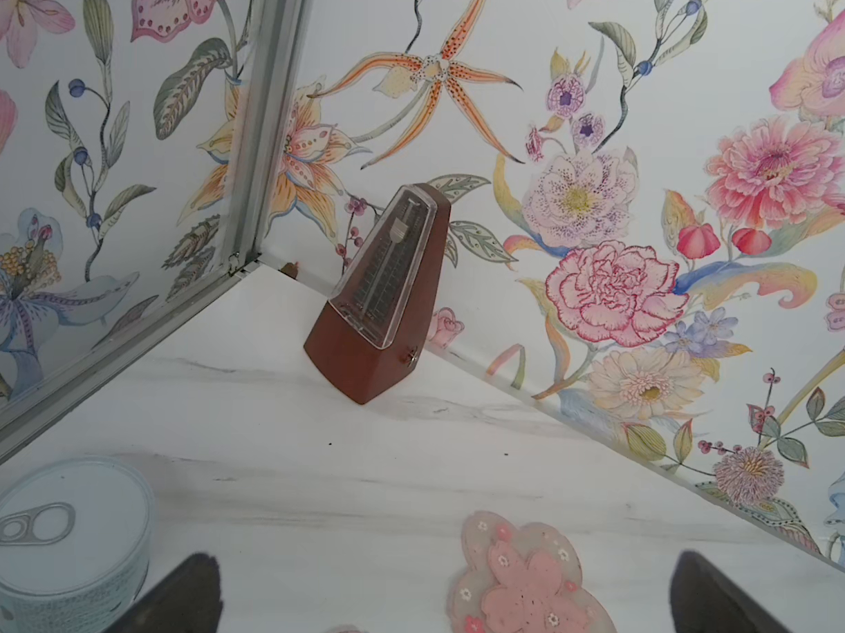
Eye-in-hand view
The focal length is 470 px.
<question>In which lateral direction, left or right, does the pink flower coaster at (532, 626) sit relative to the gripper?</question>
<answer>right</answer>
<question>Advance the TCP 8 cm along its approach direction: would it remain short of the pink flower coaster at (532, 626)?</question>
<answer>yes</answer>
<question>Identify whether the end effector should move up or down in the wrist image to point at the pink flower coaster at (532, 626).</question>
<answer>down</answer>
